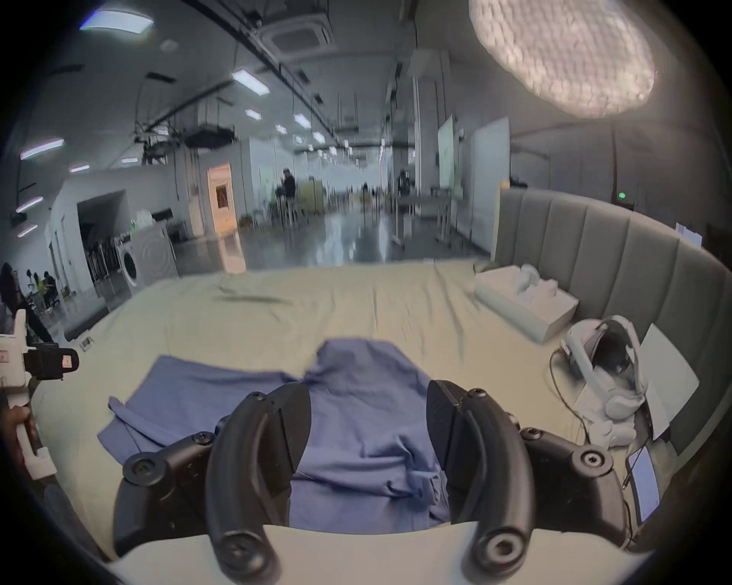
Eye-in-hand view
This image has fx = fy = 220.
Prompt: Can you tell how far the spot at (x=516, y=127) is from the camera?
Response: Roughly 4.28m.

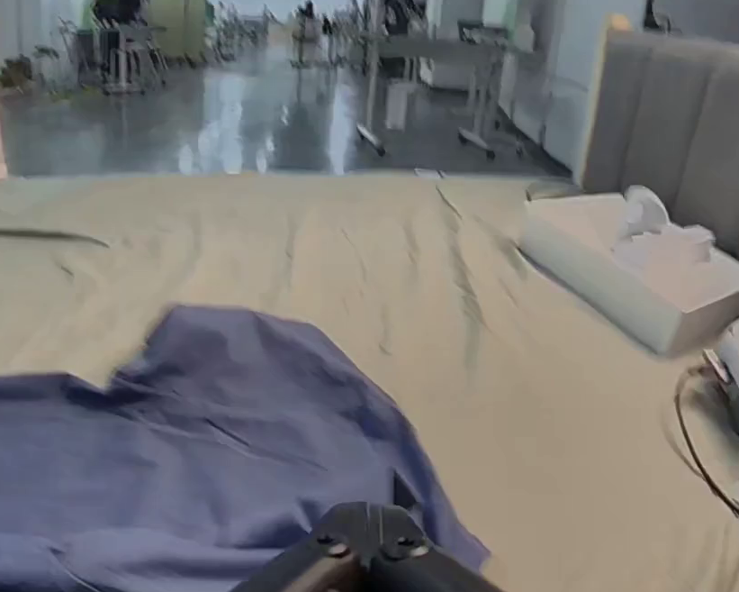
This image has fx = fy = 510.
Prompt: Can you tell how far the spot at (x=380, y=365) is from the camera?
Response: Roughly 0.46m.

